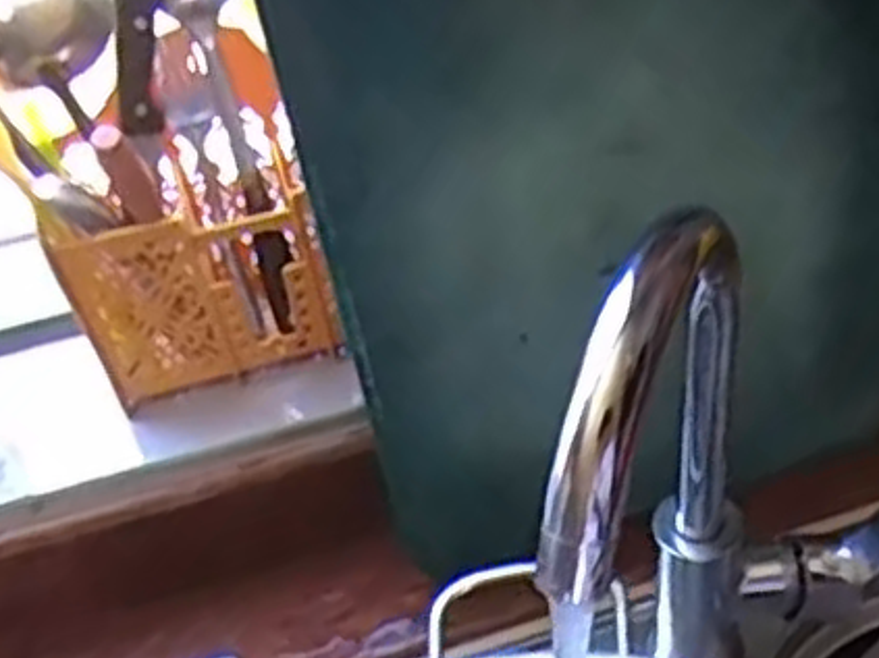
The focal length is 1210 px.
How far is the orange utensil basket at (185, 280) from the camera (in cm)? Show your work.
Endpoints: (55, 278), (307, 204)
Physical span: about 14.4 cm
Span in pixels = sqrt((307 - 55)^2 + (278 - 204)^2) = 263 px
Depth = focal length * physical span / span in pixels = 1210 * 14.4 / 263 = 66.3 cm
